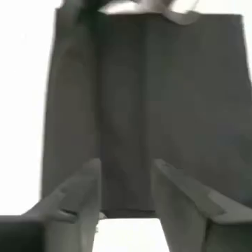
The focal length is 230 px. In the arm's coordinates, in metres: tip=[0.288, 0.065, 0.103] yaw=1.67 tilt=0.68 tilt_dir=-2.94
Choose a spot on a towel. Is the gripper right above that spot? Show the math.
Towel: at (153, 105)
Going straight down, the gripper lands at: (126, 182)
Error right in the picture ≈ 0.030 m
Error up in the picture ≈ 0.076 m
Picture right, in the arm's axes = (cos(yaw), sin(yaw)) = (cos(1.67), sin(1.67)) = (-0.099, 0.995)
Picture up, in the arm's axes = (-sin(yaw), cos(yaw)) = (-0.995, -0.099)
Move = error right × picture right + error up × picture up = 0.030 × (-0.099, 0.995) + 0.076 × (-0.995, -0.099) = (-0.079, 0.022) m
Target = tip + move = (0.288, 0.065) + (-0.079, 0.022) = (0.209, 0.087) m
Distance to move = √((-0.079)² + 0.022²) = 0.082 m
Lined up (within 0.02 m)? 0.082 ≥ 0.02, so no
